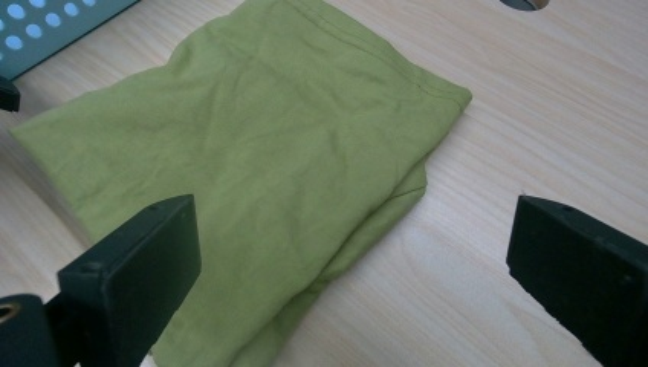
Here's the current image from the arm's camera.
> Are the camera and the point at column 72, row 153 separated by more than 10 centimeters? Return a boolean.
true
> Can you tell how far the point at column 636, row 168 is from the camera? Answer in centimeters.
21.9 centimeters
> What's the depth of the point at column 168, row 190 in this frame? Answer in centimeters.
18.5 centimeters
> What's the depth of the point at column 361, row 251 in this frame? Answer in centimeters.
18.0 centimeters
